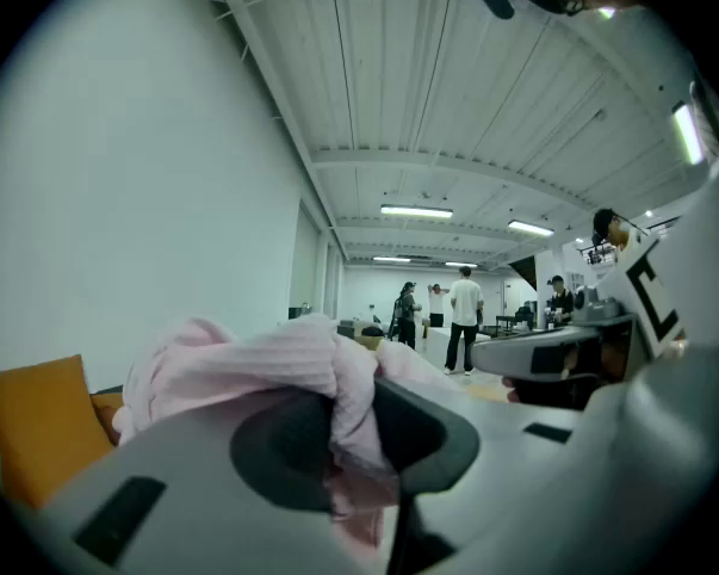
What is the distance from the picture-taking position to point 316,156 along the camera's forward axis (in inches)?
71.17

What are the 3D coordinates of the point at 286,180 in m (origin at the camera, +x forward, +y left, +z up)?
(1.656, 0.756, 1.121)

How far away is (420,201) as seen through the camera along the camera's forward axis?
2.706 meters

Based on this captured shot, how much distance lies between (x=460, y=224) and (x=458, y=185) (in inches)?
48.18

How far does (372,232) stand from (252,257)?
293.7cm

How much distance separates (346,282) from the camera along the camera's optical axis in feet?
14.704

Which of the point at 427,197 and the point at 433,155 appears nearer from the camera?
the point at 433,155

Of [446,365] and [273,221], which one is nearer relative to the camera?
[273,221]

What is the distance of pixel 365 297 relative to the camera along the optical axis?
440.1 cm

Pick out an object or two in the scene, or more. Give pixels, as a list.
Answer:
- pink cloth [237,364]

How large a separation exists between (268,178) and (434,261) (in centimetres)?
401.2

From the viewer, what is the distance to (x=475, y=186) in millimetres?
2158

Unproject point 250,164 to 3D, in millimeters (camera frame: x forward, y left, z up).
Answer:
(1076, 805, 928)

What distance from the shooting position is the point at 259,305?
1.348m

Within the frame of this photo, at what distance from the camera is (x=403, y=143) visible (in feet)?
5.533

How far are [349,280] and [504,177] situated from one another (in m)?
3.661

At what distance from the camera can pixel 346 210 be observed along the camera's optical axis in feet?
10.229

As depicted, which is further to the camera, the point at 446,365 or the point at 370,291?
the point at 370,291
